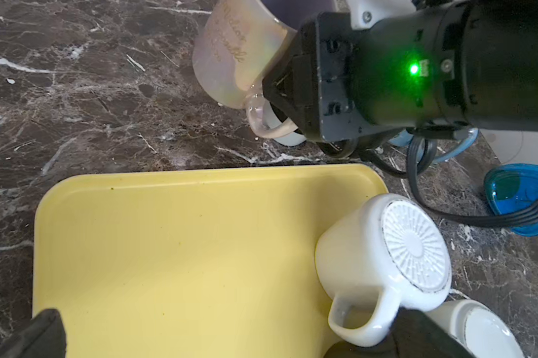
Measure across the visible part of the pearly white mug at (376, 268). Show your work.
Real size ≈ 11.0 cm
Edges: (331, 297), (438, 231)
Apparent size = √((438 - 331)² + (297 - 231)²) = 126 px
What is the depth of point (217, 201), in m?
0.322
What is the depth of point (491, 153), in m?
0.599
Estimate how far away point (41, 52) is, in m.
0.325
